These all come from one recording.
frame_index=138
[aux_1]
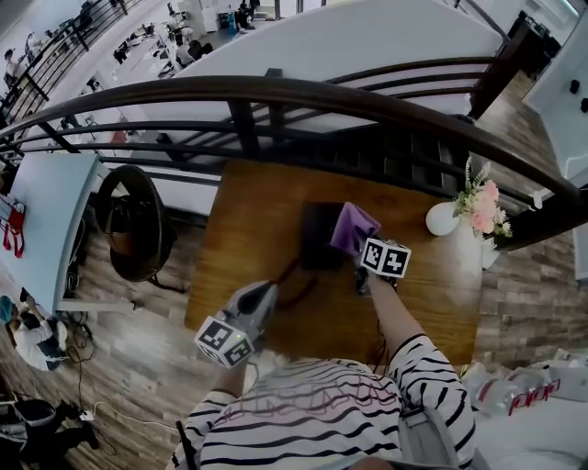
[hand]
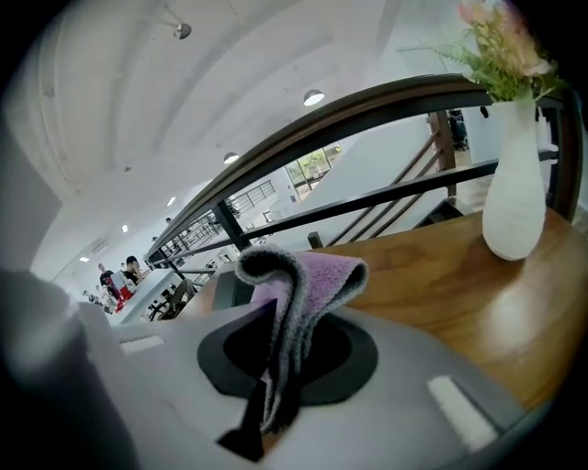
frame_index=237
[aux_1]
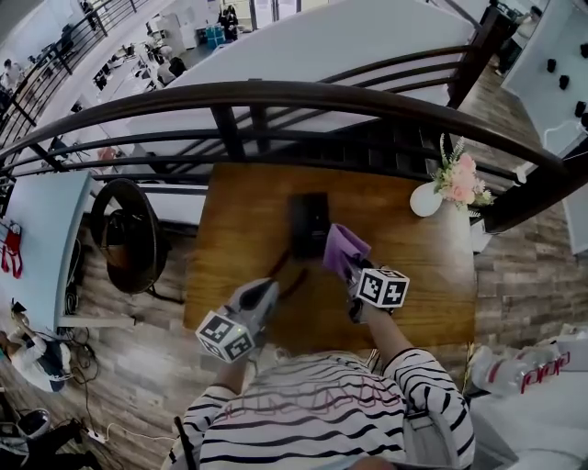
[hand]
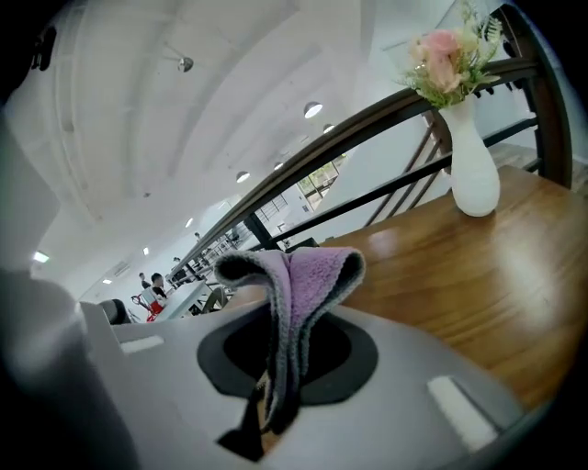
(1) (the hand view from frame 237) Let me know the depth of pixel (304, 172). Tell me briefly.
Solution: Roughly 0.48 metres.
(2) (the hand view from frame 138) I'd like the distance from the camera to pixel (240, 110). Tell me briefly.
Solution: Depth: 3.91 metres.
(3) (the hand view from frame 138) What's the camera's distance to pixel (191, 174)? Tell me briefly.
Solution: Roughly 4.71 metres from the viewpoint.
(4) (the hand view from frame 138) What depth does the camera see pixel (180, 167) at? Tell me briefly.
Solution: Approximately 4.19 metres.
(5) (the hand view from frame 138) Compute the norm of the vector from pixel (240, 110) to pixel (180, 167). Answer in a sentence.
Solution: It comes to 3.09 metres.
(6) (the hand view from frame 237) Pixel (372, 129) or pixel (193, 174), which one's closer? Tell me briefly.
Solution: Pixel (372, 129), I think.
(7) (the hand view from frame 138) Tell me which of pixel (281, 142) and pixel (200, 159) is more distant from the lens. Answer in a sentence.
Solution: That's pixel (200, 159).
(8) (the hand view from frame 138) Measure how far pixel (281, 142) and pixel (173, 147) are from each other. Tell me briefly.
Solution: About 6.06 metres apart.
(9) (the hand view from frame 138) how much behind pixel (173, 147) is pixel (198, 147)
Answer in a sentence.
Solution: Pixel (198, 147) is farther by 0.79 metres.
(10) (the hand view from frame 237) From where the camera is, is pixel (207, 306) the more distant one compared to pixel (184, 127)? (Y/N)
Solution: N
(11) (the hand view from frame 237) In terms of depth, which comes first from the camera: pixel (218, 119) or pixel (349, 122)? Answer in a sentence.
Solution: That's pixel (349, 122).
